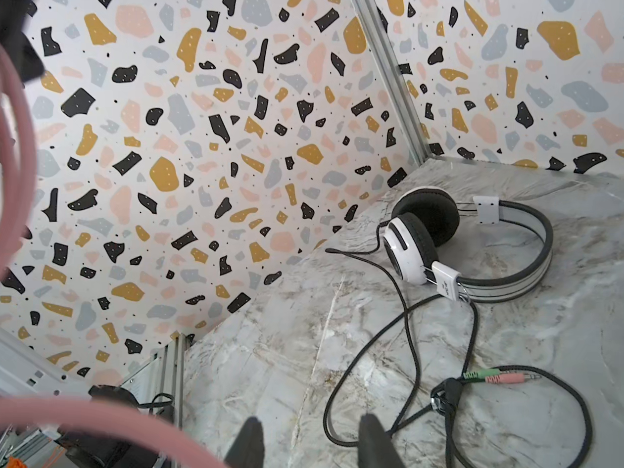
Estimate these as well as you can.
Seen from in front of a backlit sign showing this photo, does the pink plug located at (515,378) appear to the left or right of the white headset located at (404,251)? right
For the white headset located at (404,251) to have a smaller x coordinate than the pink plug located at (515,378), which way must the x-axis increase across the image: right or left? right
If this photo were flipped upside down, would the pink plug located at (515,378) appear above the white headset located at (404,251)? yes
